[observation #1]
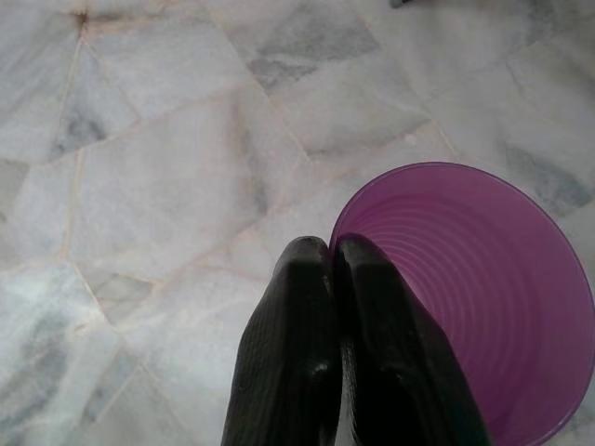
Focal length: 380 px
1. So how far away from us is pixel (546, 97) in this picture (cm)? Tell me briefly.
Pixel (546, 97) sits about 80.1 cm away.
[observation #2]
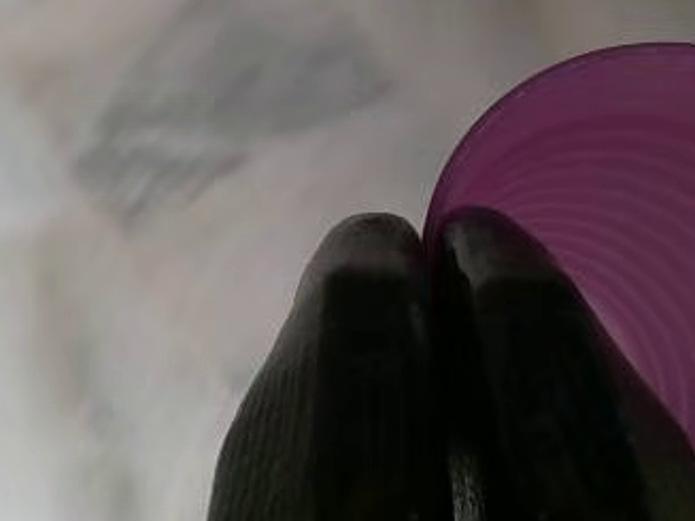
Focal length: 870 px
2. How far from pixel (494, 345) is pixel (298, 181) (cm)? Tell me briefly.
Close to 64.9 cm.
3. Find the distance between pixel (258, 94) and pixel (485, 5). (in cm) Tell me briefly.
21.5 cm
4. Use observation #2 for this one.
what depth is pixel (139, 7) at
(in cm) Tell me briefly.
It's 73.9 cm away.
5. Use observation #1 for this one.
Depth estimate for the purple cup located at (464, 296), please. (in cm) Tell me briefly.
Its depth is about 12.8 cm.
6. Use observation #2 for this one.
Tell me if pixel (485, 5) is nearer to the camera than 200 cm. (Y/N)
Y.
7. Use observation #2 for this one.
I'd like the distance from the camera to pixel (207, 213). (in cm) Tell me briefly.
I'd say 70.4 cm.
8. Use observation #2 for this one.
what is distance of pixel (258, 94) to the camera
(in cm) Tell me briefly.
I'd estimate 72.6 cm.
